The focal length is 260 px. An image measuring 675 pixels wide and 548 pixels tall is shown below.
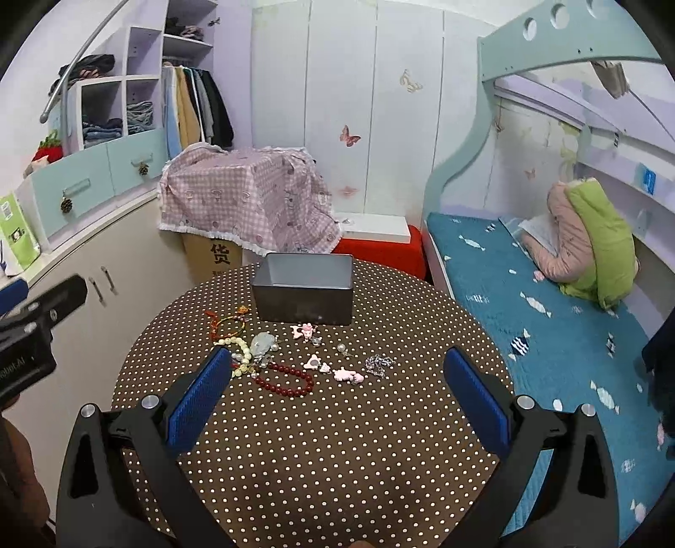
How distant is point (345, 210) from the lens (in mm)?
1653

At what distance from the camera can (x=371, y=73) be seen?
115.4 centimetres

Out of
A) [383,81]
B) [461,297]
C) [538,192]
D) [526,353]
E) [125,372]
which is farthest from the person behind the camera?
[538,192]

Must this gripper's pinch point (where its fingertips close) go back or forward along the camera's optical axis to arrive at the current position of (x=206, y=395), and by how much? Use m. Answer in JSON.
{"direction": "back", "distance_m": 0.049}

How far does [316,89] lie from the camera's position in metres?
1.24

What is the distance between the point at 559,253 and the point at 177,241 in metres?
1.82

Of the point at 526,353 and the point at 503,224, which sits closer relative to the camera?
the point at 526,353

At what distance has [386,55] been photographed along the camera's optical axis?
107.3cm

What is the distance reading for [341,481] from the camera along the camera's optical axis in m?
0.19

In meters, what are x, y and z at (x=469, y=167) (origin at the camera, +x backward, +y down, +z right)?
(-1.351, -0.663, 0.811)

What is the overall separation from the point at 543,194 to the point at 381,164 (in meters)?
1.16

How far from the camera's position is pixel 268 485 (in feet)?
0.60

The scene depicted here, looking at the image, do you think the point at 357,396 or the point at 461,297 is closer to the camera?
the point at 357,396

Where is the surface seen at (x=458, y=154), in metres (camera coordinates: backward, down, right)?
(-1.320, -0.721, 0.726)

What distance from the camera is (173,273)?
107.5cm

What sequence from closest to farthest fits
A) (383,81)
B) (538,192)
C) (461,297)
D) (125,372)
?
(125,372) → (461,297) → (383,81) → (538,192)

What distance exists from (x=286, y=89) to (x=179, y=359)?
1.56 meters

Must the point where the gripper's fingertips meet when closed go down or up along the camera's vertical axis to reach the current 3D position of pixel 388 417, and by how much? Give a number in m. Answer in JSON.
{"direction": "down", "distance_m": 0.121}

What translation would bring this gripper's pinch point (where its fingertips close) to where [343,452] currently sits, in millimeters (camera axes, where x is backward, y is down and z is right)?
(-91, 144, 5)

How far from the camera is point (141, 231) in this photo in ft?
2.75

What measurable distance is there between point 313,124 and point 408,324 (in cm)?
140.9

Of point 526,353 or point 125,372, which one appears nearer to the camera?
point 125,372

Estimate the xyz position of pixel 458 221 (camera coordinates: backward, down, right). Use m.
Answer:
(-1.435, -0.323, 0.731)

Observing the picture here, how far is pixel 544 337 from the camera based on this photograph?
681 millimetres

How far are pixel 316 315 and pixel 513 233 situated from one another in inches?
58.71

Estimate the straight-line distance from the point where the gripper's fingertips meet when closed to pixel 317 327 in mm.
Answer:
254

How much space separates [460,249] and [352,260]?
96.5 cm
